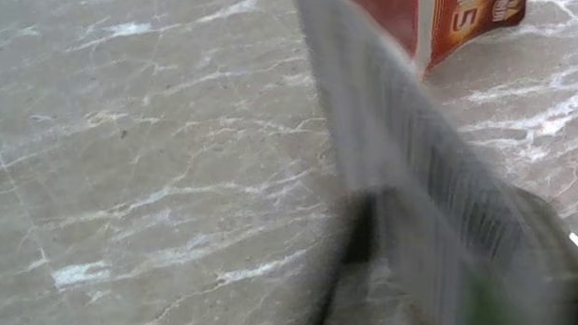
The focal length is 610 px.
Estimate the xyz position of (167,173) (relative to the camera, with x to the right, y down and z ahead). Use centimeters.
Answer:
(-3.6, 0.4, 19.9)

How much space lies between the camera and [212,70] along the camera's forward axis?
0.736ft

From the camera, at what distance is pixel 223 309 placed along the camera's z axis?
164 millimetres

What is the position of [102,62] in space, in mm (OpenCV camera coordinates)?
(-64, -34, 239)

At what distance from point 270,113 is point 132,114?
0.047 m

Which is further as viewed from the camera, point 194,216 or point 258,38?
point 258,38

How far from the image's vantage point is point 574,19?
0.209m

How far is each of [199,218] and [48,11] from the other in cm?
12.7

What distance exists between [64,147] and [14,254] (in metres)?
0.040

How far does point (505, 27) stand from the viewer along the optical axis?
0.212 meters

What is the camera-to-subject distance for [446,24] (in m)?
0.187

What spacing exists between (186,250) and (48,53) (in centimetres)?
11.1

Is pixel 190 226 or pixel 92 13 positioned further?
pixel 92 13

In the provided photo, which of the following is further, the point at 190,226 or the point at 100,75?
the point at 100,75

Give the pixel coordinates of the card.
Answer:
[397, 120]

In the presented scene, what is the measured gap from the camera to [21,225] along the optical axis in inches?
7.79

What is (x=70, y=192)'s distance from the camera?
202 millimetres

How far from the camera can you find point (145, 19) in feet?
0.820
